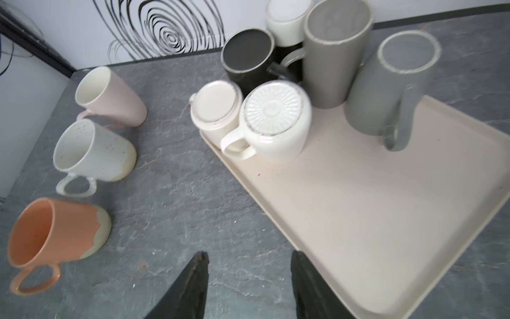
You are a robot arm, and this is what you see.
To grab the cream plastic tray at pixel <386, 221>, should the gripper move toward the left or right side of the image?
right
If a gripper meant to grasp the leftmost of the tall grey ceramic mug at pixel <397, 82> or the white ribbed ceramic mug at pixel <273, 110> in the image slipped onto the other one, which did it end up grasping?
the tall grey ceramic mug
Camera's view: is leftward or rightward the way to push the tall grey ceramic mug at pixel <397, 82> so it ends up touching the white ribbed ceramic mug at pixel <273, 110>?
leftward
